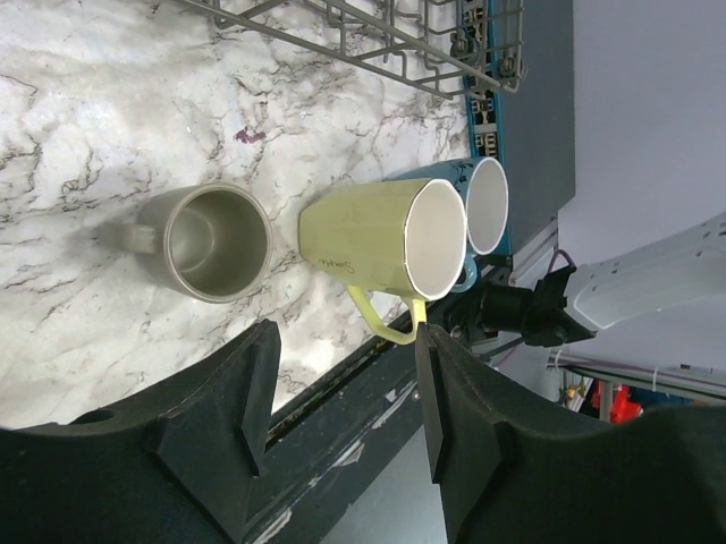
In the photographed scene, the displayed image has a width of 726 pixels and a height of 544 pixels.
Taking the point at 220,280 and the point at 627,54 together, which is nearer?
the point at 220,280

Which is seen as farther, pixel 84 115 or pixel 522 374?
pixel 522 374

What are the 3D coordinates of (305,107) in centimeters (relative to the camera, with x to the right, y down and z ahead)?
(-4.8, -13.4, 34.8)

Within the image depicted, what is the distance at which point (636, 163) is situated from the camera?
0.713m

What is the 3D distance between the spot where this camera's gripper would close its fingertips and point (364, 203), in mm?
172

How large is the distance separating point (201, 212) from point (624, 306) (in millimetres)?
424

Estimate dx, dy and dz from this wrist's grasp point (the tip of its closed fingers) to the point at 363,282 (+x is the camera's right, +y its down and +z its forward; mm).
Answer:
(4, -15, 173)

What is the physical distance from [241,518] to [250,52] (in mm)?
295

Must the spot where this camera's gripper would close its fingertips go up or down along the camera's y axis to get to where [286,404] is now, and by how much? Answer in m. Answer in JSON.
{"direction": "down", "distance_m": 0.086}

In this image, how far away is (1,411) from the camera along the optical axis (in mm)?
219

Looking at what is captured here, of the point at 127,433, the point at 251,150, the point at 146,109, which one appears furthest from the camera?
the point at 251,150

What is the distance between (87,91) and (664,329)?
35.19 inches

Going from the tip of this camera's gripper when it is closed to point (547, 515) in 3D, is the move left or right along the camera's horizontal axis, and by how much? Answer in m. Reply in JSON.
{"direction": "right", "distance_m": 0.029}

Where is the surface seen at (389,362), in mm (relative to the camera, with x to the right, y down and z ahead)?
(24, 90, 475)

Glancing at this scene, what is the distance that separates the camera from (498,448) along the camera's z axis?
0.063m

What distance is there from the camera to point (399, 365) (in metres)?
0.488

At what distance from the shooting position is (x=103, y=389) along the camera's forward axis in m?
0.255

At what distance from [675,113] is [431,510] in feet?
2.202

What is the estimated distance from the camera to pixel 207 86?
11.16 inches

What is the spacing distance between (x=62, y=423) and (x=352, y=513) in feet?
0.988

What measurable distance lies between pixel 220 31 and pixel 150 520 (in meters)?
0.302

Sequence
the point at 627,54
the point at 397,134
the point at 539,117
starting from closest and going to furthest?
the point at 397,134 < the point at 539,117 < the point at 627,54

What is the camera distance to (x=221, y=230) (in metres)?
0.281

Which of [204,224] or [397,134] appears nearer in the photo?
[204,224]

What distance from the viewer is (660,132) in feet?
2.218

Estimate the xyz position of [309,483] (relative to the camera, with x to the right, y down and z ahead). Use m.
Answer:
(-0.052, 0.184, 0.396)

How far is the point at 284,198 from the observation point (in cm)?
34.1
